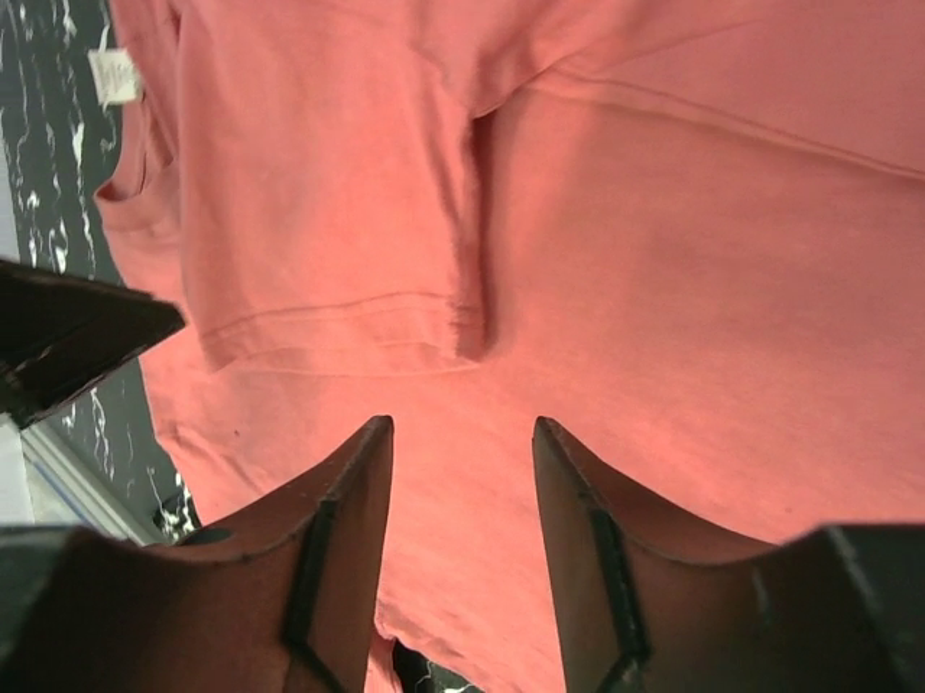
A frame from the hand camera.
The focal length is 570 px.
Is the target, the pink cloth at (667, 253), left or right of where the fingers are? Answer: Right
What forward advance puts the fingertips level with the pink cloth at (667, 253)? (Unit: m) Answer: 0.059 m
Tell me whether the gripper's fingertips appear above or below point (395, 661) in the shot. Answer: Above
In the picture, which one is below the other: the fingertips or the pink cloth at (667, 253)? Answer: The fingertips
